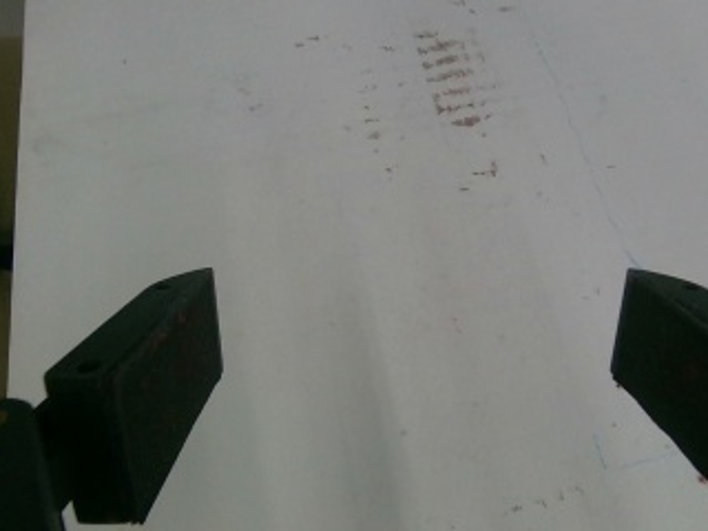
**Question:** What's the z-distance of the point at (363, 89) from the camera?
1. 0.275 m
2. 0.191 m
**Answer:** 1.

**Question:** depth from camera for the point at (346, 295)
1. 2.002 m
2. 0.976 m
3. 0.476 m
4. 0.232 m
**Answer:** 4.

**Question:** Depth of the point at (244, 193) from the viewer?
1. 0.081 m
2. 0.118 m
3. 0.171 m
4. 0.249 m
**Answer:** 4.

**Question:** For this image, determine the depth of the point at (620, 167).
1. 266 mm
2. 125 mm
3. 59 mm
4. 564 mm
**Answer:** 1.

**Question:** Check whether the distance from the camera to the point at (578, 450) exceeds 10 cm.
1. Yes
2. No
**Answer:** 1.

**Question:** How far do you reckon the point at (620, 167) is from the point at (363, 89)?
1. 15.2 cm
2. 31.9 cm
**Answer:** 1.

